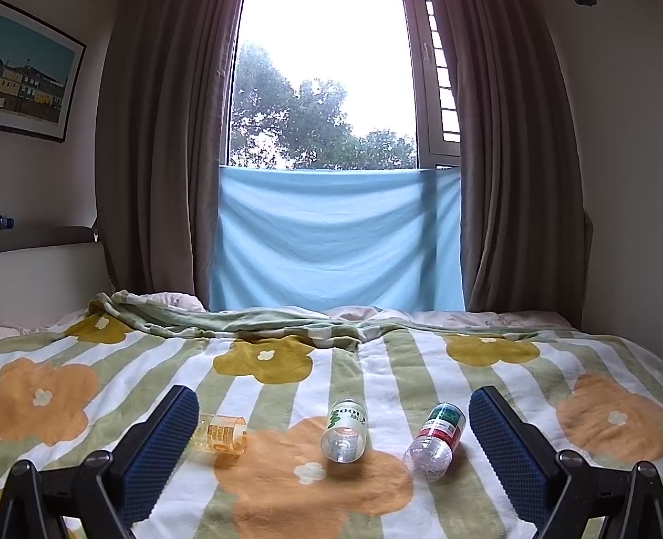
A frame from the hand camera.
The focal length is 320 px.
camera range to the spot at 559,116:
40.5in
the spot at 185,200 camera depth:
44.0in
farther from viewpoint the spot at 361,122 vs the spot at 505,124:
The spot at 361,122
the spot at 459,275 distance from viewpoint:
52.2in
